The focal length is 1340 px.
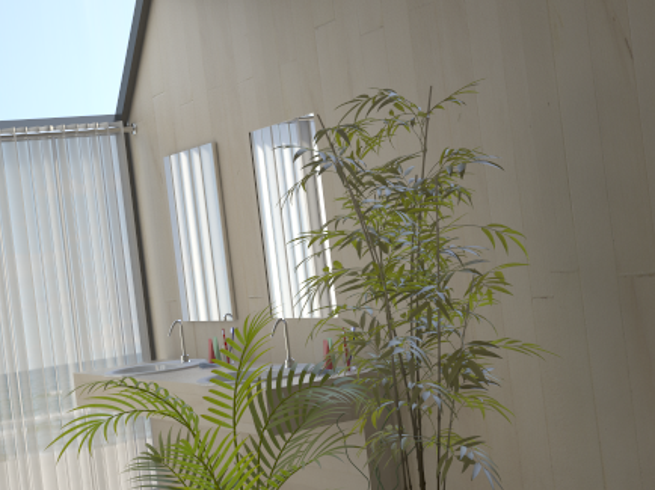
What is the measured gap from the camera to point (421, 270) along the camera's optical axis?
3.98 m

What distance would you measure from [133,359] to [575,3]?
406 cm

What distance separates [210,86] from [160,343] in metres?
1.67

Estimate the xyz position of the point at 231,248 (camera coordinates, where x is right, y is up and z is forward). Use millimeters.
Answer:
(-460, -14, 6484)

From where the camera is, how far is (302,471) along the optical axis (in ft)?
18.8

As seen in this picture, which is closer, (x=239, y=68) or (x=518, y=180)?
(x=518, y=180)

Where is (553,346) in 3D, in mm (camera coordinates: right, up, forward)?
(732, -328, 4301)

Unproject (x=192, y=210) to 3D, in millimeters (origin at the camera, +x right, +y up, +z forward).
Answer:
(-681, 176, 6808)

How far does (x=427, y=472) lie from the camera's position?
5080 millimetres

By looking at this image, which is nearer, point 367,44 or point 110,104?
point 367,44

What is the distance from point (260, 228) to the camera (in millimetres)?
6172

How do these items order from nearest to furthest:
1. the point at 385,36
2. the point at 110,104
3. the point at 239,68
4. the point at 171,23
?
the point at 385,36 → the point at 239,68 → the point at 171,23 → the point at 110,104

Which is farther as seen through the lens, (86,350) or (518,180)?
(86,350)

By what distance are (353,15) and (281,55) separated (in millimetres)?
663

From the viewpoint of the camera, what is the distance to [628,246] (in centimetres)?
392

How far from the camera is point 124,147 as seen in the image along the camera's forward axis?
7.42m

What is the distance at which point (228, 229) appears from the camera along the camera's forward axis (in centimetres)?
649

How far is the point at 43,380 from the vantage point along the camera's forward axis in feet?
23.4

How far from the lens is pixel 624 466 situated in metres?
4.05

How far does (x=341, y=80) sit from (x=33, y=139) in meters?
2.49

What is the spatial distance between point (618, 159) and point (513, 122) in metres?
0.53

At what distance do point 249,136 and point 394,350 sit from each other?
8.67 feet

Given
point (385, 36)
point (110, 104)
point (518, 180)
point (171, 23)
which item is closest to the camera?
point (518, 180)
